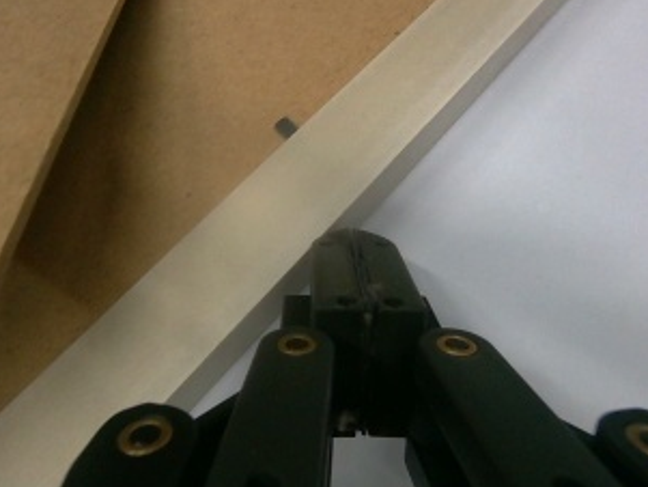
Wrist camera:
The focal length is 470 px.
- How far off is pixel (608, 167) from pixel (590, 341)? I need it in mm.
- Around 51 millimetres.
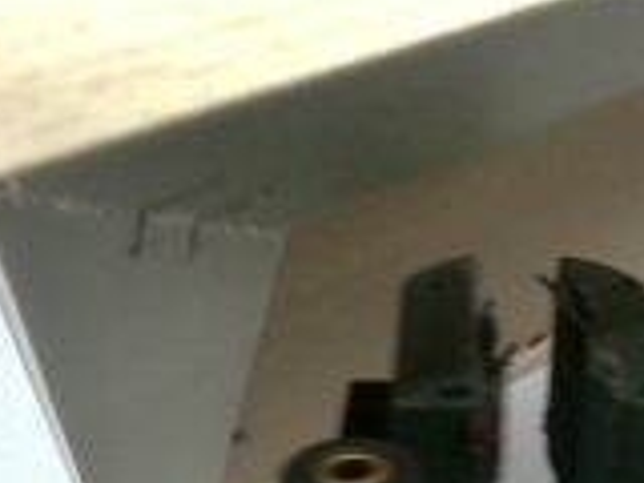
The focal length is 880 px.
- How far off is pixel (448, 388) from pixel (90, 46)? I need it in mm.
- Around 44 millimetres.
